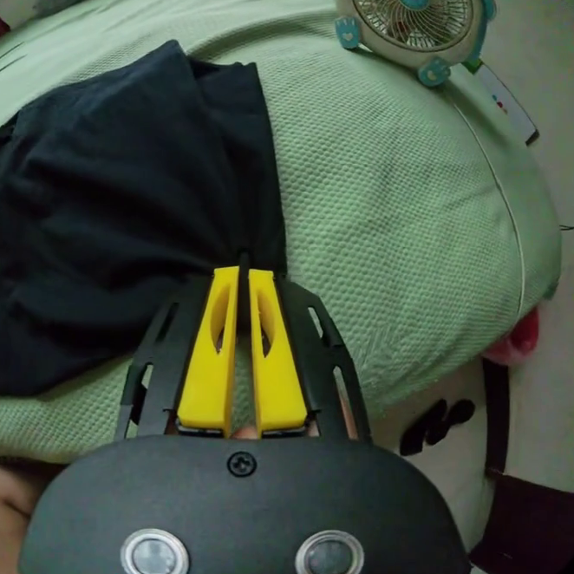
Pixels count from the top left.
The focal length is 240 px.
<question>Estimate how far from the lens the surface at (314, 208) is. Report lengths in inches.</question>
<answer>8.0 in</answer>
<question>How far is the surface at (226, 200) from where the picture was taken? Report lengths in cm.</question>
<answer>17.2 cm</answer>
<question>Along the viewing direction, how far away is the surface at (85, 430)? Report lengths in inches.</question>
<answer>5.4 in</answer>
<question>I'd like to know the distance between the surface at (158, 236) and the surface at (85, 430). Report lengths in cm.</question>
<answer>18.2 cm</answer>
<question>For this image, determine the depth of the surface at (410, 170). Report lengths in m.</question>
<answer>0.243 m</answer>
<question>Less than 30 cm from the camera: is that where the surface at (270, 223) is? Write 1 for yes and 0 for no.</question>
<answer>1</answer>
